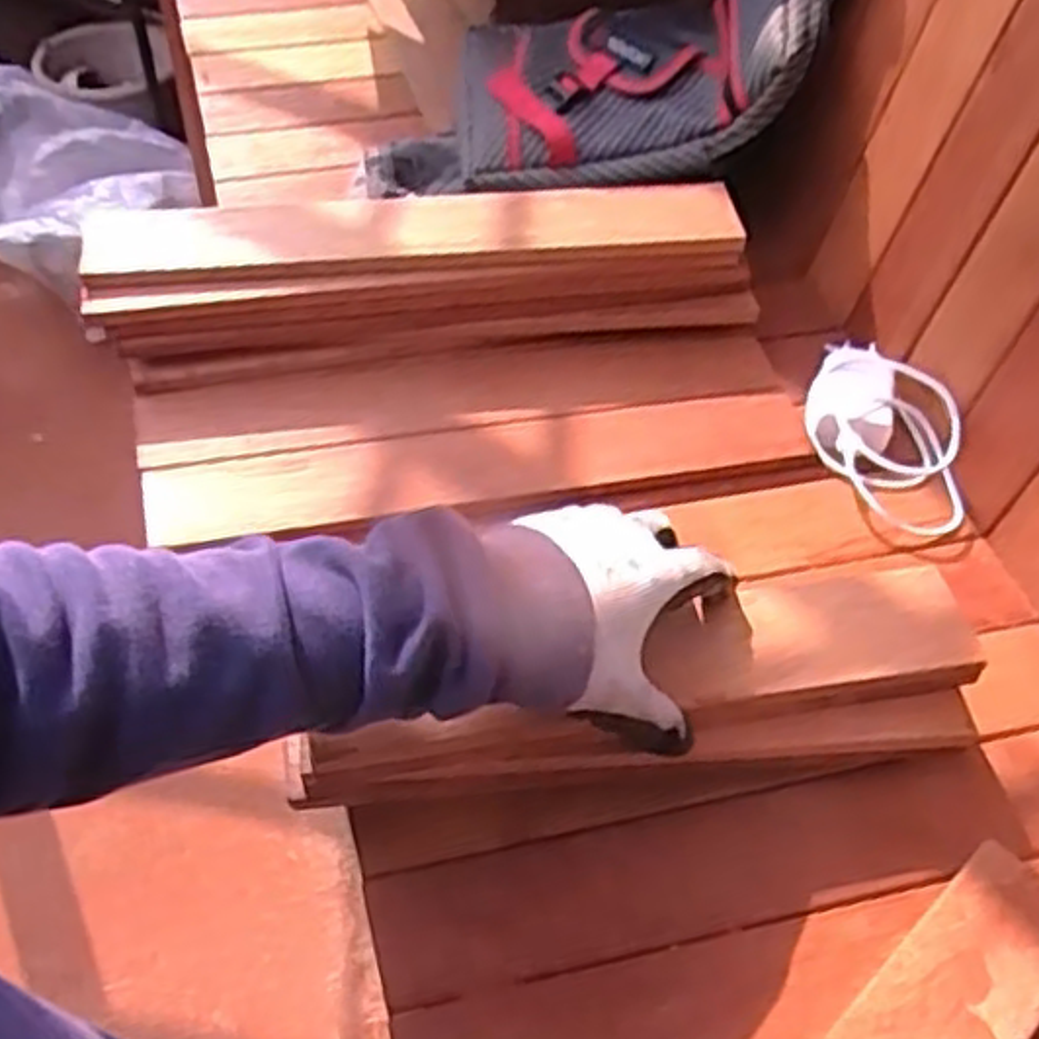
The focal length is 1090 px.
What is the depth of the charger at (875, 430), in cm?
71.4
